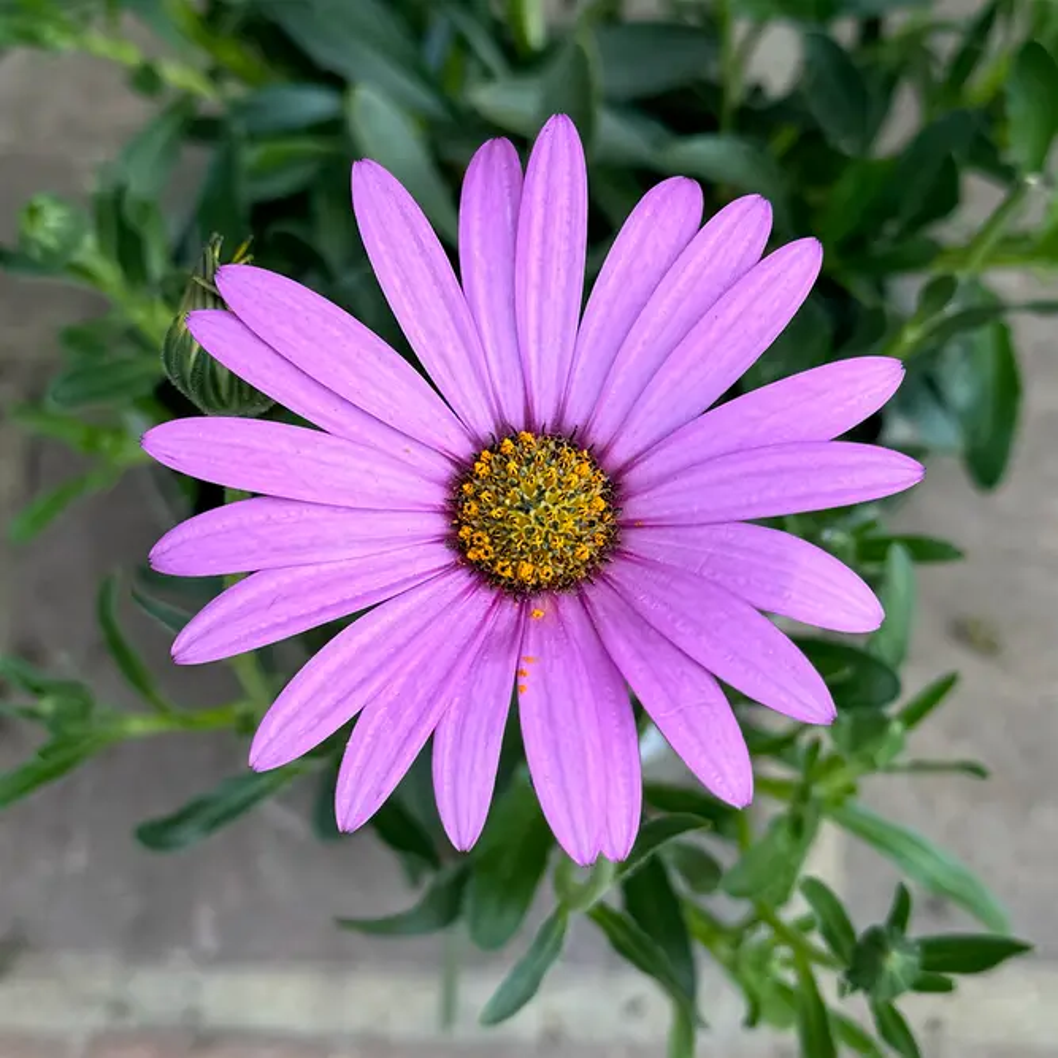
Operator: Please work out how wide the yellow disc floret seen at 535,514 is. In meters, please.
Robot: 0.015 m
Operator: Please work out how wide the purple petal seen at 549,264 is. In meters, please.
Robot: 0.005 m
Operator: Next: overall length of the purple petal seen at 549,264. In meters, please.
Robot: 0.025 m
Operator: Give the depth of the purple petal seen at 549,264 relative to the camera. In meters, please.
Robot: 0.149 m
